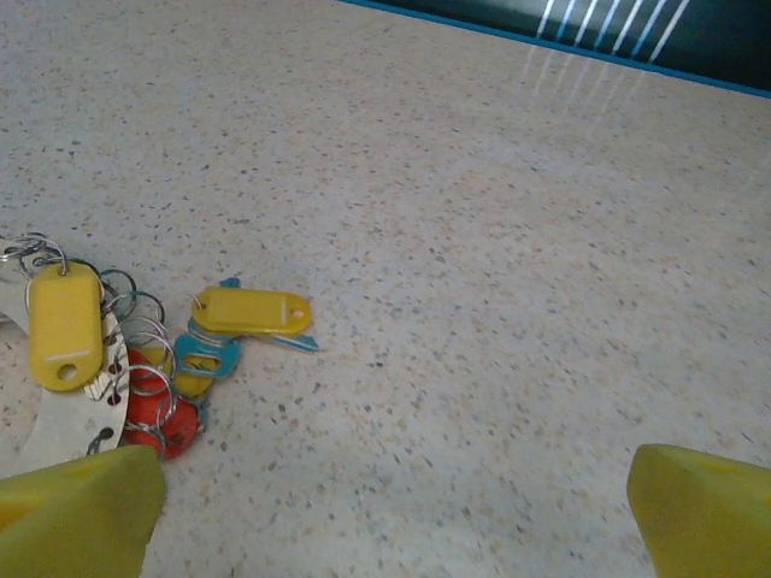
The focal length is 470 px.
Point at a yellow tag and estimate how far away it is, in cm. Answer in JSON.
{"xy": [65, 316], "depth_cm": 16.4}
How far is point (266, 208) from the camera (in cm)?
24.3
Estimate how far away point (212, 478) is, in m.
0.162
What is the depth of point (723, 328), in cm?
23.7
